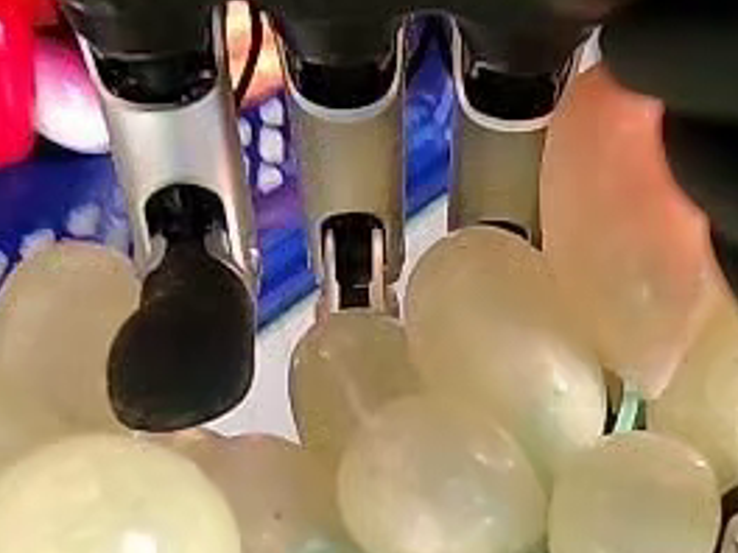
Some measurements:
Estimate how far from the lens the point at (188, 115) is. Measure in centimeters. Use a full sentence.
The camera is separated from the point at (188, 115) by 12.3 centimeters.
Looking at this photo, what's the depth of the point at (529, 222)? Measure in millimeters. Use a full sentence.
From the viewpoint of this photo, the point at (529, 222) is 133 millimeters away.
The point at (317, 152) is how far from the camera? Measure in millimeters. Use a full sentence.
The z-distance from the camera to the point at (317, 152) is 150 millimeters.
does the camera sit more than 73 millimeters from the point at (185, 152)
yes
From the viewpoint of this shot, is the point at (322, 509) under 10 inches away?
yes
